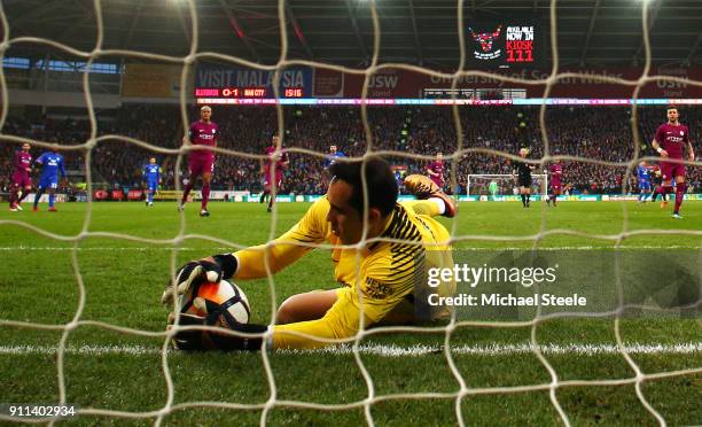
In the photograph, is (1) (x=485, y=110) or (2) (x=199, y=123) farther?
(1) (x=485, y=110)

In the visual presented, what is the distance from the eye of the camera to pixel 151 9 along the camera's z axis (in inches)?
1060

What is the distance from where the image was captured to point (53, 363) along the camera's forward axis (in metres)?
2.49

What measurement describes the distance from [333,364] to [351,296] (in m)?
0.36

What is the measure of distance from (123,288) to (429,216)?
2250mm

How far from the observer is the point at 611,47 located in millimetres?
30359

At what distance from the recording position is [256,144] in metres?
31.6

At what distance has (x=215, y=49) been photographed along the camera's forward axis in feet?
102

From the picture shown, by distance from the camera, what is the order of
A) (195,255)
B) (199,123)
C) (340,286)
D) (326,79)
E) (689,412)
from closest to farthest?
(689,412)
(340,286)
(195,255)
(199,123)
(326,79)

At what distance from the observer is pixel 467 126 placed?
106 ft

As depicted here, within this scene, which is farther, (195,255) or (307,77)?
(307,77)

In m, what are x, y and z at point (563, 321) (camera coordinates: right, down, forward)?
(1.18, 0.60, 3.24)

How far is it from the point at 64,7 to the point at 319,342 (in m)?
27.7

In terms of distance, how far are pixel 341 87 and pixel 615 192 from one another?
14095mm

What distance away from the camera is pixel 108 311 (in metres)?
3.47

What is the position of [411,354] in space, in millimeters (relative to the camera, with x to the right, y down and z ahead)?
(276, 644, 2674)

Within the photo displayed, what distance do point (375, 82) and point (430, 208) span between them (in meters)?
27.5

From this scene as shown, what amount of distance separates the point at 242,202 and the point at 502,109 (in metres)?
16.8

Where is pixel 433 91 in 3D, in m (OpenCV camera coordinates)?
(4.20, -6.26, 29.92)

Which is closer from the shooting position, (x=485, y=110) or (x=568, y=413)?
(x=568, y=413)

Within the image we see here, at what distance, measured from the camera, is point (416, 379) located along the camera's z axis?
7.64 ft

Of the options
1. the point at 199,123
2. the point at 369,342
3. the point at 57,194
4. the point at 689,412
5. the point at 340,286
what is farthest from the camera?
the point at 57,194

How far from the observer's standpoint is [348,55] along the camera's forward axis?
31812mm
